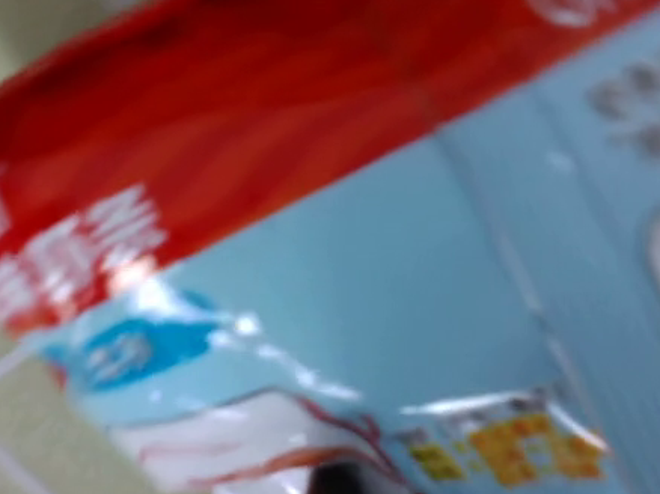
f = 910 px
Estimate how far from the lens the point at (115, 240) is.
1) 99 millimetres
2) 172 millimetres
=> 1
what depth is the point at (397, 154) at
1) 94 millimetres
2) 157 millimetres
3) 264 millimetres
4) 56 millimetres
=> 1
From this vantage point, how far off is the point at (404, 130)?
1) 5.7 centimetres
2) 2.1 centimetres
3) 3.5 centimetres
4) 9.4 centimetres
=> 4
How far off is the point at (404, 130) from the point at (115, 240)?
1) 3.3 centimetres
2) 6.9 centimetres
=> 1
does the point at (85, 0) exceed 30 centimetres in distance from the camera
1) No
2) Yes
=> 1
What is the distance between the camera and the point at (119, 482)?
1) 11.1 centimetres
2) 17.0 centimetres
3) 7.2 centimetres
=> 2
